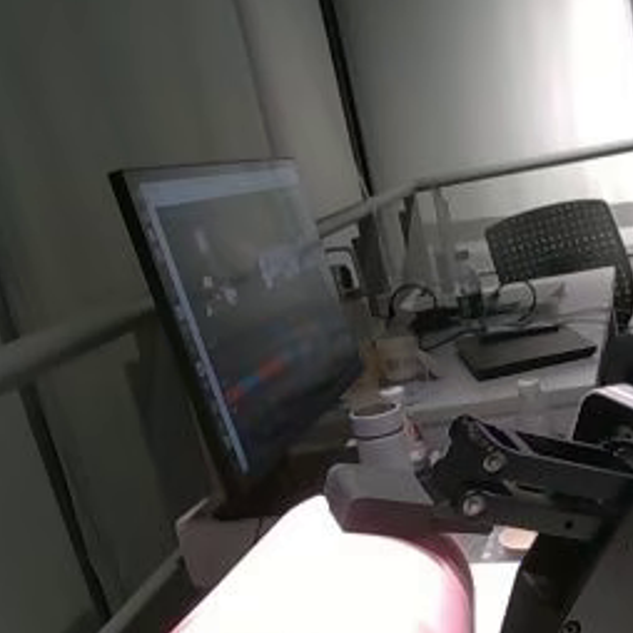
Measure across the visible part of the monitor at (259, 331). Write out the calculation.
True size ≈ 35.7 cm
Edges: (200, 169), (297, 436)
Size in the image = √((297 - 200)² + (436 - 169)²) = 284 px
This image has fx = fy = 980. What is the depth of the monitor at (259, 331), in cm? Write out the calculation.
Depth = focal length · true size / size in the image = 980 · 35.7 / 284 = 123.2 cm
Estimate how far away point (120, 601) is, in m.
1.54
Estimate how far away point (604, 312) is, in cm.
210.7
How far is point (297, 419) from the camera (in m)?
1.32
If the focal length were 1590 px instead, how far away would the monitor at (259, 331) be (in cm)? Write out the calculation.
Depth = focal length · true size / size in the image = 1590 · 35.7 / 284 = 199.9 cm
